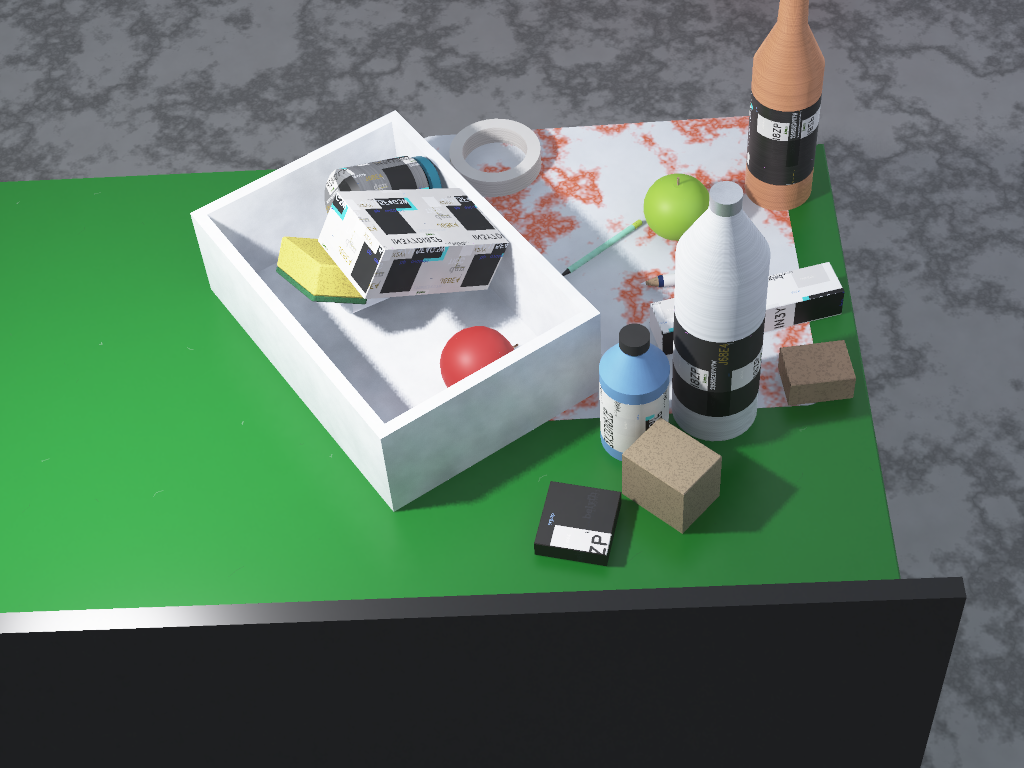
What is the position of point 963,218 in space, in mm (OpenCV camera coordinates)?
(743, -272, 2907)

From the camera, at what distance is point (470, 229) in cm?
182.0

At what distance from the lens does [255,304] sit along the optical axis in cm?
183.2

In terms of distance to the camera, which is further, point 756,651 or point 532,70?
point 532,70

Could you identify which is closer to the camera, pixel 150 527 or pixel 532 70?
pixel 150 527

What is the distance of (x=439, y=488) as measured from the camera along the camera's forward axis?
5.849 feet

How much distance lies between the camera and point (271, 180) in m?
1.91

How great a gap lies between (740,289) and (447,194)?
1.246 ft

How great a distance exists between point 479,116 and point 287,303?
1.25 m

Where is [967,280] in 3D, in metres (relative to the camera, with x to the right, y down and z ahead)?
(0.727, -0.165, 2.821)

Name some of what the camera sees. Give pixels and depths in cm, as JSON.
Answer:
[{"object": "bottle", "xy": [719, 319], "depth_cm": 165.6}]

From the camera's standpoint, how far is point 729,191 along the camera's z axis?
158.9 cm

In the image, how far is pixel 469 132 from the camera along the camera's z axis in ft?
6.81

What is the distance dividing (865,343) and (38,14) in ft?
5.60

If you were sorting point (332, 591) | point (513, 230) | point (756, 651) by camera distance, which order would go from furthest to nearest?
point (513, 230)
point (332, 591)
point (756, 651)

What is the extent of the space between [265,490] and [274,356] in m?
0.16

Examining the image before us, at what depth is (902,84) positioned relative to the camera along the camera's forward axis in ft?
10.23

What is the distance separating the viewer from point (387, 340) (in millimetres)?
1907
